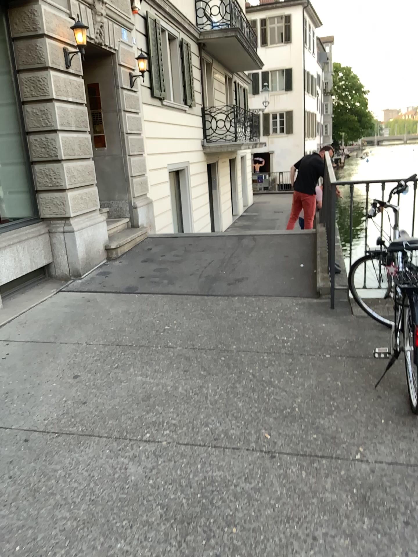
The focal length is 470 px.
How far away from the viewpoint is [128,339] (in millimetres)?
3688

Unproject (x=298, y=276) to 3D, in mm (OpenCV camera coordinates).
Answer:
(945, -6, 4980)

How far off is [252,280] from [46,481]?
10.4 ft

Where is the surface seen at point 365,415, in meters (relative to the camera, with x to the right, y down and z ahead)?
(0.85, 0.76, 2.54)

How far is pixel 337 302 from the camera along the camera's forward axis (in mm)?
4387

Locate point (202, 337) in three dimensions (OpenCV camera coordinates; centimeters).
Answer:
(-6, 48, 367)

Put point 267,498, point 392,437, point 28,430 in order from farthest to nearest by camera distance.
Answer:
point 28,430, point 392,437, point 267,498

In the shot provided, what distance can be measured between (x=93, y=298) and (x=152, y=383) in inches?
79.2

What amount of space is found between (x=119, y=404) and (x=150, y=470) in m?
0.63

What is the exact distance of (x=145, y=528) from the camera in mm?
1853

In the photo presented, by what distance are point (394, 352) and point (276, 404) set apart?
897 mm

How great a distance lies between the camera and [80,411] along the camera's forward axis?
2.69 metres

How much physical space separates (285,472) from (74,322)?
8.49ft

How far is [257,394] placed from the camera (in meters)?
2.81

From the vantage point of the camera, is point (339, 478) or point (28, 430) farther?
point (28, 430)

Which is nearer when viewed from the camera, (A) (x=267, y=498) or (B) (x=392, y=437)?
(A) (x=267, y=498)

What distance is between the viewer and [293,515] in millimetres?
1890

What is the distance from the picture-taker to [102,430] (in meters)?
2.50

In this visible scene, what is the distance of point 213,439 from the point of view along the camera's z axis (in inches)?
94.3

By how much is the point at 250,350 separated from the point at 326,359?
1.79 ft

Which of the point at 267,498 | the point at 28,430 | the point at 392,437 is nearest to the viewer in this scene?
the point at 267,498

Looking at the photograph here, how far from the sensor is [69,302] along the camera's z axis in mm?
4695
